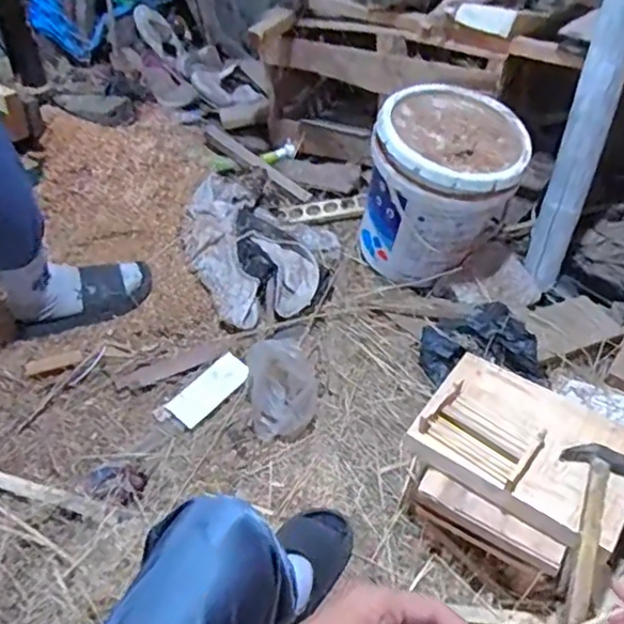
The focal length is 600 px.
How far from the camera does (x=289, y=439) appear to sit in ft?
3.416

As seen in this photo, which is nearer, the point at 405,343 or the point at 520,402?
the point at 520,402

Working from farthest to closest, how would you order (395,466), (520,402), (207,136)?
(207,136) > (395,466) > (520,402)

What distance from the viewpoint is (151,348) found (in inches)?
45.03

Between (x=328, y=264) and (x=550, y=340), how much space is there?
0.482 metres

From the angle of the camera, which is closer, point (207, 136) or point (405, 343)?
point (405, 343)

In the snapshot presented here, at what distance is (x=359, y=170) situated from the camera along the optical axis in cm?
145.0

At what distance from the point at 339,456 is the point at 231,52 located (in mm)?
1401

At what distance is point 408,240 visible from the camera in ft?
4.051

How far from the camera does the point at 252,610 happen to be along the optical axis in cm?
39.8

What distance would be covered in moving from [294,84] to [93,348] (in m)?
0.919

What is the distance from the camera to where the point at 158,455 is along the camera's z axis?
3.269 ft

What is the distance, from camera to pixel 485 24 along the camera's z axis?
1.160 m

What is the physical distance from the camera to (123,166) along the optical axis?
55.54 inches

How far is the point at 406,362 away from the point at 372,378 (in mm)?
86

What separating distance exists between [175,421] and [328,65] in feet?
2.921

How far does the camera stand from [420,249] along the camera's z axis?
124.2 centimetres

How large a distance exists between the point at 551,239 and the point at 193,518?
1039mm

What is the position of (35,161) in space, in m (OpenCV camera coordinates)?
(-0.628, -0.341, 1.353)

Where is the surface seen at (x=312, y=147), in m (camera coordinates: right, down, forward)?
(0.001, -0.427, 1.550)

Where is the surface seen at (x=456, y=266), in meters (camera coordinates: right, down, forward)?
(0.310, -0.097, 1.274)

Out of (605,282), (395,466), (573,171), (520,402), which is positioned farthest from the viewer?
(605,282)

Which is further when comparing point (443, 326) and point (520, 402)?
point (443, 326)
